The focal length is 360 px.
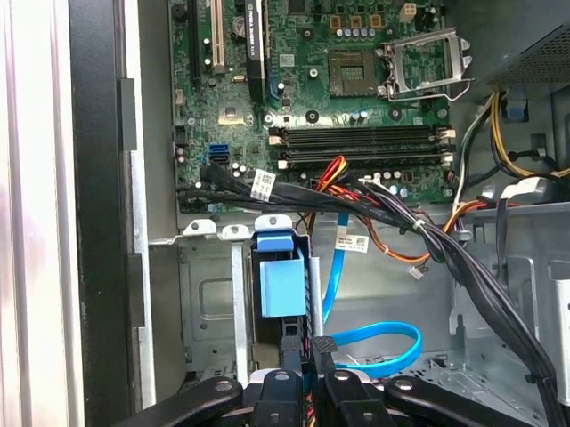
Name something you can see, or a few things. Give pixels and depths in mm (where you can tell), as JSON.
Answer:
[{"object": "blue flat wire", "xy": [378, 328]}, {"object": "disk", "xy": [282, 286], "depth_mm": 164}]

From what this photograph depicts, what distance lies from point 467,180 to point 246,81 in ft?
0.698

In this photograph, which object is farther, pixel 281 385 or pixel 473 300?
pixel 473 300

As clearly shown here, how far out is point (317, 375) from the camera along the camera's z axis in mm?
123

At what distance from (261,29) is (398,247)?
21.2 cm

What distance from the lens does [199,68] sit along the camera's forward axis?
29.9cm

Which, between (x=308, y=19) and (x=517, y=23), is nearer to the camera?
(x=517, y=23)

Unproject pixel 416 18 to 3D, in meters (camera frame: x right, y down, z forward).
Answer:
(0.121, -0.180, 0.317)

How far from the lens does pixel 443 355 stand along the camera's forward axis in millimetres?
325

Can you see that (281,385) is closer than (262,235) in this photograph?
Yes

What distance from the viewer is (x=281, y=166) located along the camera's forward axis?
0.940ft

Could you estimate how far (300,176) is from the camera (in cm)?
30.1

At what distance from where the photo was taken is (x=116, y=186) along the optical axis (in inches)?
5.73

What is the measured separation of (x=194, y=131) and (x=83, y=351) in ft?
0.675

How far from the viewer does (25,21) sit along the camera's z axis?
0.316 metres

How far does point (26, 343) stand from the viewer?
1.015 feet

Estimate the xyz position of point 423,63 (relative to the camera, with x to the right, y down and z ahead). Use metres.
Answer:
(0.127, -0.139, 0.316)

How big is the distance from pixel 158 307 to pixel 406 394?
0.605 ft
